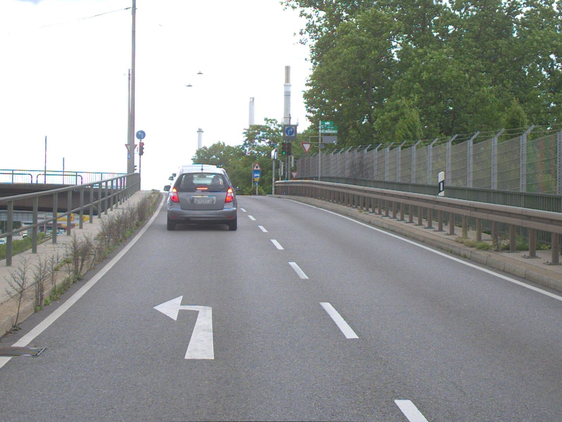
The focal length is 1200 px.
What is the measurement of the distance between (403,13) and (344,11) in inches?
202

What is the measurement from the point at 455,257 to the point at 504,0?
44700 millimetres

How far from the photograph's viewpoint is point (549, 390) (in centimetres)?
901

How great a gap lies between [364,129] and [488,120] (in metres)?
6.54

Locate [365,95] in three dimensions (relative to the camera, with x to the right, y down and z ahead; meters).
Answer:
(4.32, -5.91, 62.01)

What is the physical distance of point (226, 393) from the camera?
8727 mm

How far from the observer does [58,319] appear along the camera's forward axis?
41.7ft

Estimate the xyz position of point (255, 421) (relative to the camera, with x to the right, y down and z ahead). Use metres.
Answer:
(-0.17, 1.35, 7.80)

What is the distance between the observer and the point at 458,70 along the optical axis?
2213 inches

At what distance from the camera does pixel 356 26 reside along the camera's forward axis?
59259mm

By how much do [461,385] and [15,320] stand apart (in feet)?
15.5

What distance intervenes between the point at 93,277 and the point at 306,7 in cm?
5171

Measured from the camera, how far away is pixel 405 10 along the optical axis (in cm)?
6265

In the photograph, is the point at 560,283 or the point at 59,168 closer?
the point at 560,283

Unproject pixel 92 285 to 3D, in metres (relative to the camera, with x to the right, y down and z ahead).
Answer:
(-2.60, 1.02, 16.51)

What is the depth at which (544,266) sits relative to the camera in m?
18.7

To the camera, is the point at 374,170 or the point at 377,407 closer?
the point at 377,407

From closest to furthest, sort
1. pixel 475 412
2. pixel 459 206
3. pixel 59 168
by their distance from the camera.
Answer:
pixel 475 412
pixel 459 206
pixel 59 168

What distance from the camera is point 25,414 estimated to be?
311 inches

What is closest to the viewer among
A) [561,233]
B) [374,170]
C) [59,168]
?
[561,233]

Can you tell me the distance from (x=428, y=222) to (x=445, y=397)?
862 inches

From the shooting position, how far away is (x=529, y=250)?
2146cm

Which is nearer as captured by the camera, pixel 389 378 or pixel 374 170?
pixel 389 378
